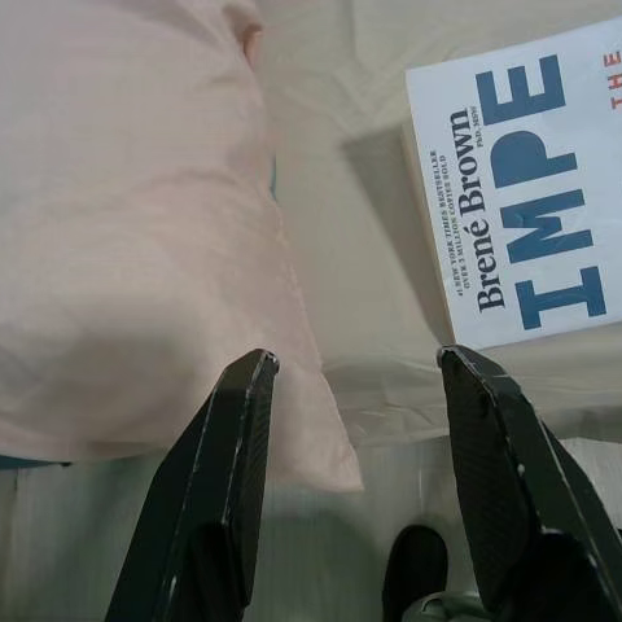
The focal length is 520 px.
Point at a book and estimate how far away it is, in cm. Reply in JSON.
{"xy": [574, 149], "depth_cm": 25.9}
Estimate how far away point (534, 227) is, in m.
0.267
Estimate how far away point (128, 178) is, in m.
0.223
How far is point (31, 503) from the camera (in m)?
0.752
